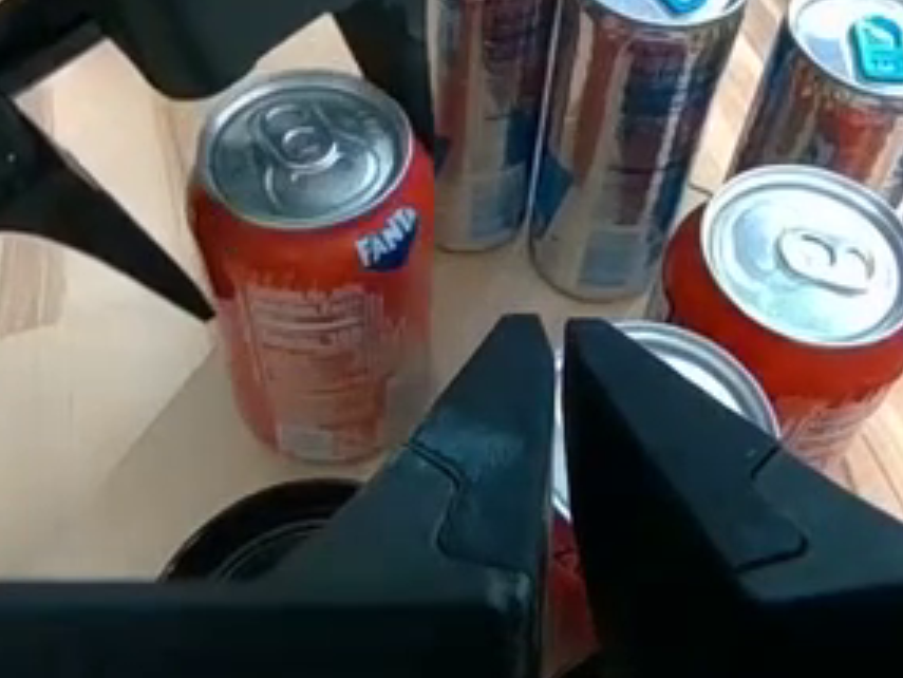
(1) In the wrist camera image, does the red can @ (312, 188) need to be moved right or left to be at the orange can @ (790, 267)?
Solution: right
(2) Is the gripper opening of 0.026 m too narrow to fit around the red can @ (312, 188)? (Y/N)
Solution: Y.
